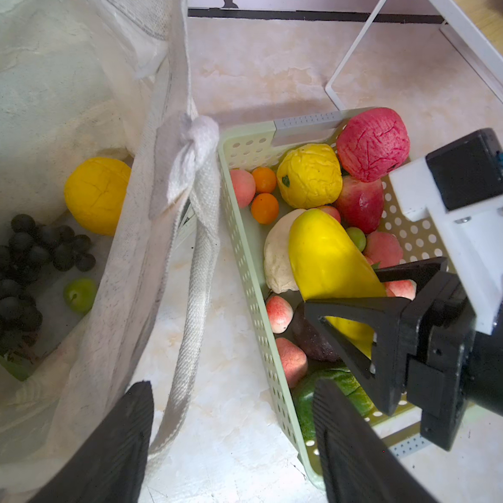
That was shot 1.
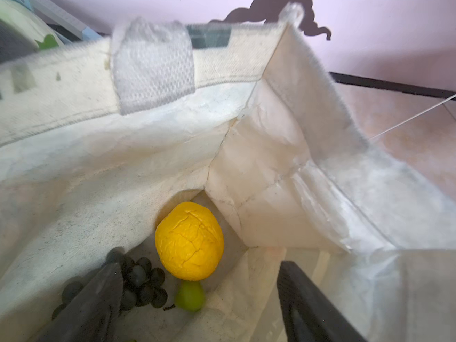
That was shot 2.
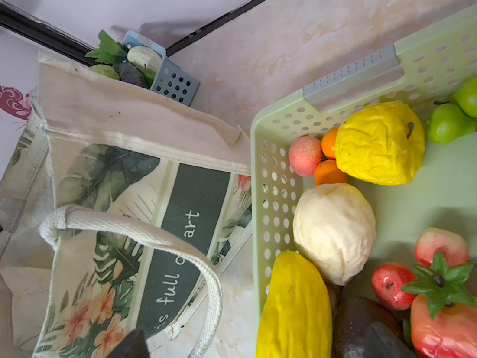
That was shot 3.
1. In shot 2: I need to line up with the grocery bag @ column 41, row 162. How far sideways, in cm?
Left: 7.2 cm.
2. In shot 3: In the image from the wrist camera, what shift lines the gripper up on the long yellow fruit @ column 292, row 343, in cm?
Right: 2.8 cm and down: 10.5 cm.
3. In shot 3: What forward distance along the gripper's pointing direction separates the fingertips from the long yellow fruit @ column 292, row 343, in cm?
7.2 cm.
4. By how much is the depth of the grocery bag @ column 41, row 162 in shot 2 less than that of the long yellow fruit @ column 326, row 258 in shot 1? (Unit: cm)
9.8 cm.
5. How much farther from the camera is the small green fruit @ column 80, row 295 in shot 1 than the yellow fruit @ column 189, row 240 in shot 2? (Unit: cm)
4.4 cm.
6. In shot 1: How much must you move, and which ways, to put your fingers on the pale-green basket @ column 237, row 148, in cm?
Right: 1.1 cm, up: 3.2 cm and forward: 24.2 cm.
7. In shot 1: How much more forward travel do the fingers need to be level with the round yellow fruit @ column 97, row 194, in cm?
18.3 cm.
